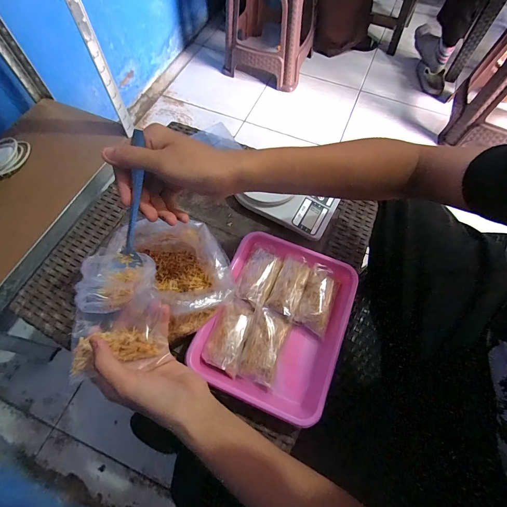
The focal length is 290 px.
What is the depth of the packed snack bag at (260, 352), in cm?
39.6
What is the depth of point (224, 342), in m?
0.39
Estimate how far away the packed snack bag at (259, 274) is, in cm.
43.6
